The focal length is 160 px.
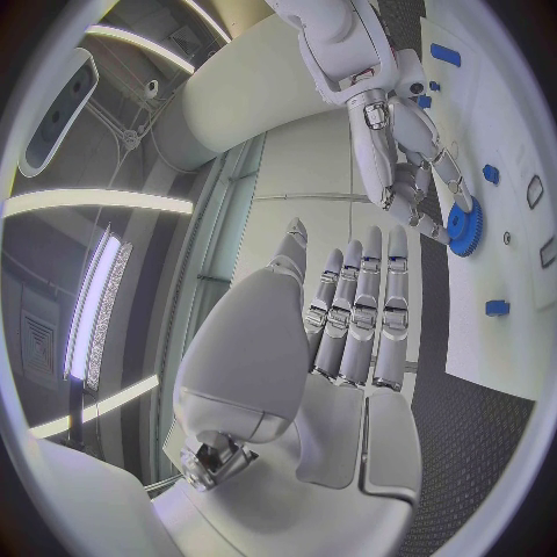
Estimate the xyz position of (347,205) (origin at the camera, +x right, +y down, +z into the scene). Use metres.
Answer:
(0.495, -0.439, 1.041)

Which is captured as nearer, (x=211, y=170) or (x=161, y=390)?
(x=161, y=390)

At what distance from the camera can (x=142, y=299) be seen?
4.249 feet

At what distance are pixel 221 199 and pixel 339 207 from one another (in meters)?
1.370

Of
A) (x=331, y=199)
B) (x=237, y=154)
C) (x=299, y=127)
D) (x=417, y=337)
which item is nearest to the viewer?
(x=417, y=337)

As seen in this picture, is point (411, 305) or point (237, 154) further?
point (237, 154)

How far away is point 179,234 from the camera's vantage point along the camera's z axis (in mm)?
1459

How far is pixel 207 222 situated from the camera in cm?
160.8

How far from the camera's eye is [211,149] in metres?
1.448

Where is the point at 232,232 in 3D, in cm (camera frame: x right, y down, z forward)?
(-49.2, -39.8, 155.2)

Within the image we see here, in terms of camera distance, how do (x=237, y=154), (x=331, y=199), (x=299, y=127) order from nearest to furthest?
(x=331, y=199) → (x=299, y=127) → (x=237, y=154)

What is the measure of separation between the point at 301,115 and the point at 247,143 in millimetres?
859

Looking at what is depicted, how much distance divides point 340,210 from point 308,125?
97.9 cm

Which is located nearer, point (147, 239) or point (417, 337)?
point (417, 337)

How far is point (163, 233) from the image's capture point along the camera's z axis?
57.92 inches

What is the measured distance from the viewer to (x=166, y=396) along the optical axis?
1246 millimetres

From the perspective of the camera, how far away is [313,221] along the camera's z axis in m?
1.133

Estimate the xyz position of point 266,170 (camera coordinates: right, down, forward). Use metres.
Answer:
(-0.142, -0.907, 1.453)

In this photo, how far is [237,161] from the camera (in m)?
1.806

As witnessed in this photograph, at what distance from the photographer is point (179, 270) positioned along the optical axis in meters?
1.405

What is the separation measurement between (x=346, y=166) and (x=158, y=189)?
2.012 m

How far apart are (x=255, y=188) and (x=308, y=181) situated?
0.540 metres

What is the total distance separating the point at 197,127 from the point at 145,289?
1.476 metres
